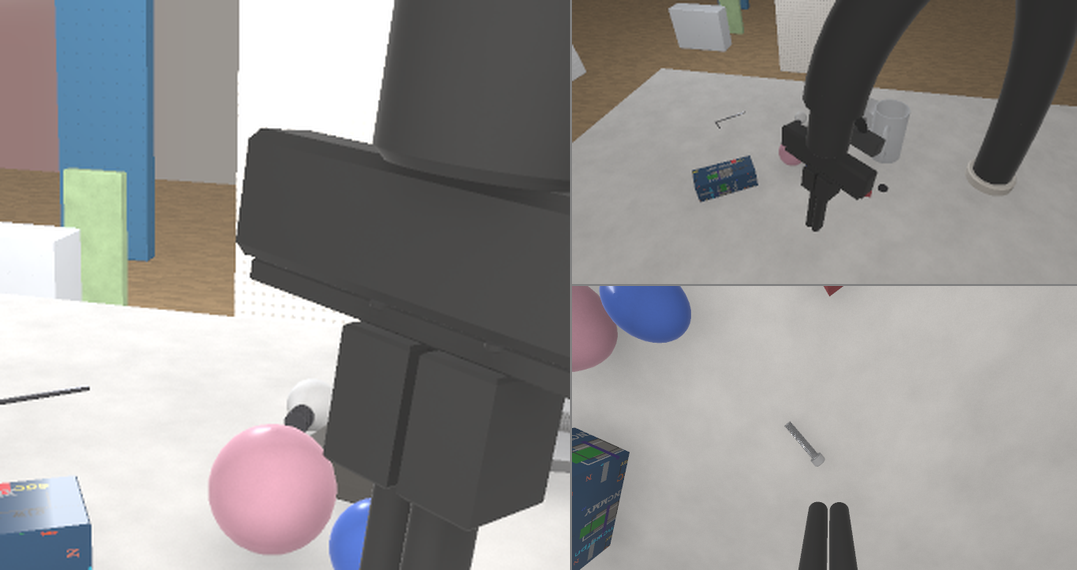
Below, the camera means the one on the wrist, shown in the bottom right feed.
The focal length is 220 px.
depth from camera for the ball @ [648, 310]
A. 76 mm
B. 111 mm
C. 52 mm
B

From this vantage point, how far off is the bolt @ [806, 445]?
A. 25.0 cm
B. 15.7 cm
B

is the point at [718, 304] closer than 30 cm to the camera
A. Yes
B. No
A

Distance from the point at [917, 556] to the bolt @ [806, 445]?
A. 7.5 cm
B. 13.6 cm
B

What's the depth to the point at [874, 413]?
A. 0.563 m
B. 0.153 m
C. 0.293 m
B

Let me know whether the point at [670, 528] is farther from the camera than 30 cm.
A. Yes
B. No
B

